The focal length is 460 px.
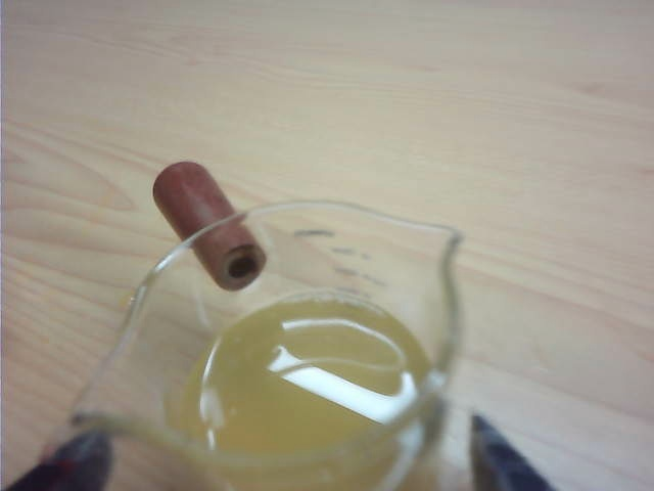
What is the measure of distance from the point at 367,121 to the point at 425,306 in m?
0.129

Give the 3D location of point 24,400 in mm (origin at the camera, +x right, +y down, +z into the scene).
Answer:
(-89, 45, 134)

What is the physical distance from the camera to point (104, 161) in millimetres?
233

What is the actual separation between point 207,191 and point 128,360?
59mm

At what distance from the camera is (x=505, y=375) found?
129 mm

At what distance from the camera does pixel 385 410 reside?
122 mm

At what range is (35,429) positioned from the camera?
0.126 meters

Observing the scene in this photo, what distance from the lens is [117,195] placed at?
20.9 centimetres

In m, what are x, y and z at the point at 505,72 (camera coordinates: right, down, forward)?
(0.103, -0.103, 0.280)

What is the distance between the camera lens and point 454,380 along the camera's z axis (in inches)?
5.10

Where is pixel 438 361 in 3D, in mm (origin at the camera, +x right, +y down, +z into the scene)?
(30, 33, 133)

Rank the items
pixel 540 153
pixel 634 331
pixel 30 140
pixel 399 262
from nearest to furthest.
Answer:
pixel 634 331
pixel 399 262
pixel 540 153
pixel 30 140

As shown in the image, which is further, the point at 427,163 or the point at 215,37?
the point at 215,37

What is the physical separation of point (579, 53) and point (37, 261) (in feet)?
1.039

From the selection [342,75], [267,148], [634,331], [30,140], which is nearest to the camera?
[634,331]

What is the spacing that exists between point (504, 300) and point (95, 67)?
326 mm

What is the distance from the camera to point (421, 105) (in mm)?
255

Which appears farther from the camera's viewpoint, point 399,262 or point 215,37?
point 215,37

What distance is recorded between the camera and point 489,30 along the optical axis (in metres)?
0.336

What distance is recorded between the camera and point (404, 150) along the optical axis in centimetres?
22.1

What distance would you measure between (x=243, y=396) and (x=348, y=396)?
2.9cm

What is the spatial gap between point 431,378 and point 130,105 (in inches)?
9.59

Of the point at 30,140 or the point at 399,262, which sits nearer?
the point at 399,262
